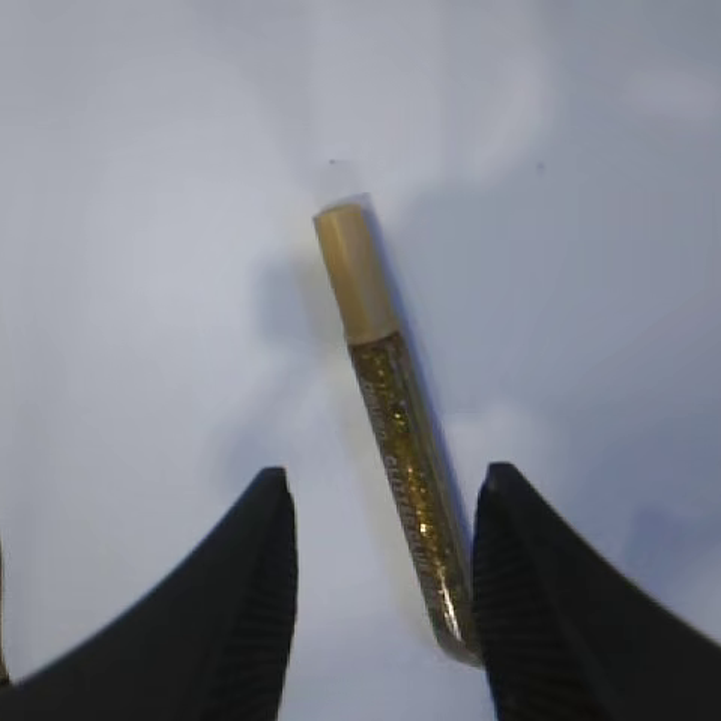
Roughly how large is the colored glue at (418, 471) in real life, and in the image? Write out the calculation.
Physical size ~ 12.7 cm
Edge pixels: (338, 205), (477, 664)
Apparent size = sqrt((477 - 338)**2 + (664 - 205)**2) = 480 px
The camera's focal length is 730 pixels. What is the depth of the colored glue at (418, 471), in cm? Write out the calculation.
Distance = focal length * physical size / apparent size = 730 * 12.7 / 480 = 19.3 cm
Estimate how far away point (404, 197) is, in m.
0.178
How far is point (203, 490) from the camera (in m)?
0.198
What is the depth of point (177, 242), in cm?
18.2
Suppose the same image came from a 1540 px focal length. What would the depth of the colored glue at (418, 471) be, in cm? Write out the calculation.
Distance = focal length * physical size / apparent size = 1540 * 12.7 / 480 = 40.7 cm
